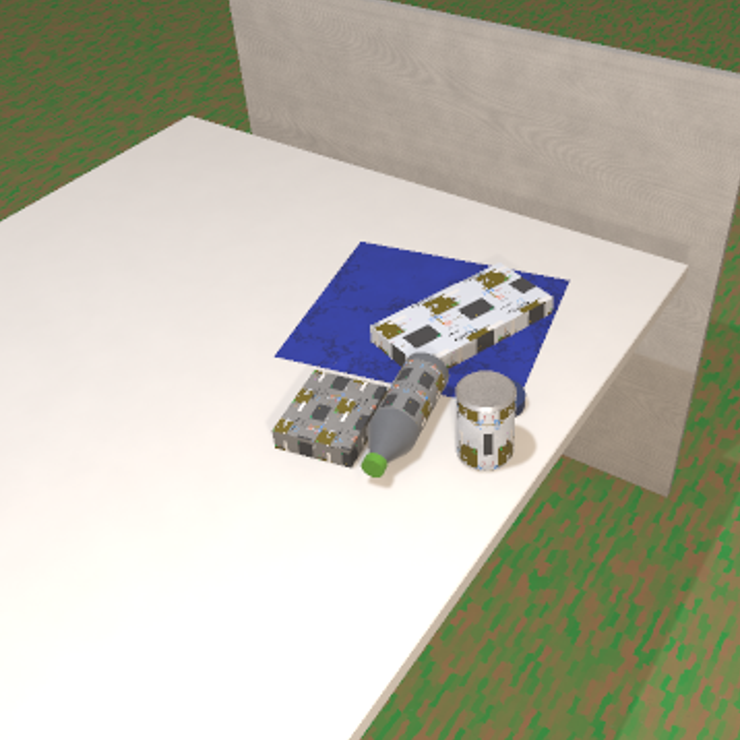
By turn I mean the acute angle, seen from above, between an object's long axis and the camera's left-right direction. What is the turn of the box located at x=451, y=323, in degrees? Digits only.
35
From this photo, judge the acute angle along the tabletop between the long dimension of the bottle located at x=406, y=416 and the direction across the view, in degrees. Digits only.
67
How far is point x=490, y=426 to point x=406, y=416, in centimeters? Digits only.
11.5
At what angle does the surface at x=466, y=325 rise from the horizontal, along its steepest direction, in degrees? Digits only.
0
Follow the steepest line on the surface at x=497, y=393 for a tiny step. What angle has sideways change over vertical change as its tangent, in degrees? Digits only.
88
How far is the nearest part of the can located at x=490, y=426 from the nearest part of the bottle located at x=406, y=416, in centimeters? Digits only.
4.3
